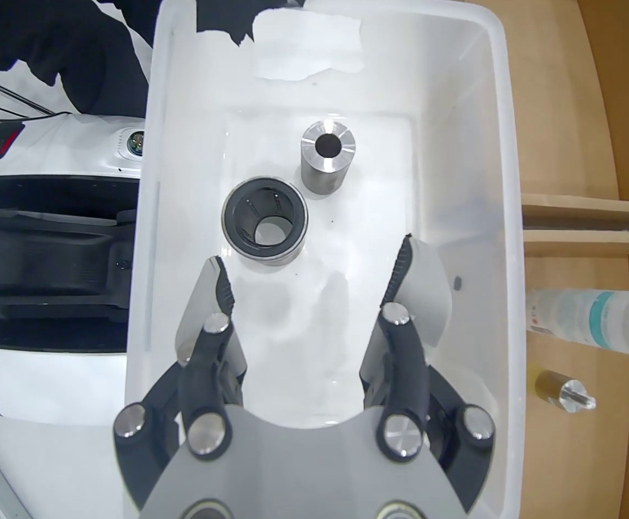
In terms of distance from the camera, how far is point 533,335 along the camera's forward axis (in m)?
0.219

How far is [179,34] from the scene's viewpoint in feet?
0.460

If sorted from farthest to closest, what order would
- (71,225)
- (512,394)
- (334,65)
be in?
(71,225)
(334,65)
(512,394)

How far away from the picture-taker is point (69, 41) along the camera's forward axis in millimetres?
334

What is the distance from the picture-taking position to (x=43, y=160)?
43.3cm

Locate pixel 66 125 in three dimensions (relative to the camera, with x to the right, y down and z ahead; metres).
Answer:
(-0.469, -0.253, 0.453)

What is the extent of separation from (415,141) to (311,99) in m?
0.099

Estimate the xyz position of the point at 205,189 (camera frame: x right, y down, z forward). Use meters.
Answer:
(-0.092, -0.059, 0.215)

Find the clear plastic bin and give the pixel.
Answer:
[499, 141]

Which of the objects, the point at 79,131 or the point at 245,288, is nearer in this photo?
the point at 245,288

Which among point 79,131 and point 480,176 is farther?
point 79,131

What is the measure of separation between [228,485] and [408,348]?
2.19 inches

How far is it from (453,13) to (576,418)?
13.42 inches

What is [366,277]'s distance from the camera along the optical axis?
22.2cm

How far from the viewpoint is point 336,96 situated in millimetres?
210

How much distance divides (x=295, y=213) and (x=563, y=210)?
18.4 centimetres

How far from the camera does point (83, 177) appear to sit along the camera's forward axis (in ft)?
1.431

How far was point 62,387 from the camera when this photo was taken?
419mm
